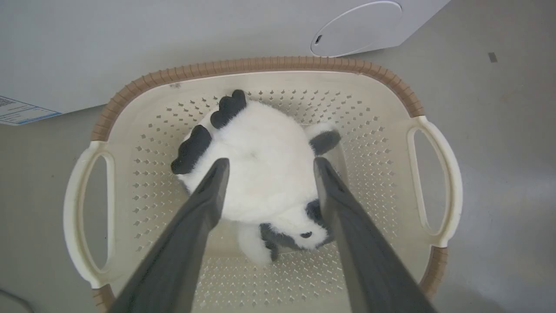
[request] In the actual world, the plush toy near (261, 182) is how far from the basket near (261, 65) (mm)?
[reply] Estimated: 110 mm.
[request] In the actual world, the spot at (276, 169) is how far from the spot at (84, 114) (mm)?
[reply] Estimated: 336 mm.
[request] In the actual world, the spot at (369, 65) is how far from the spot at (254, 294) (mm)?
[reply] Estimated: 260 mm.
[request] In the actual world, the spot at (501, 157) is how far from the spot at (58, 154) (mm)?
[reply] Estimated: 738 mm.
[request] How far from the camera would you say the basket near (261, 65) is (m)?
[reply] 0.198 m from the camera.
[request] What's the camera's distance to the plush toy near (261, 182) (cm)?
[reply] Maybe 20.4 cm.
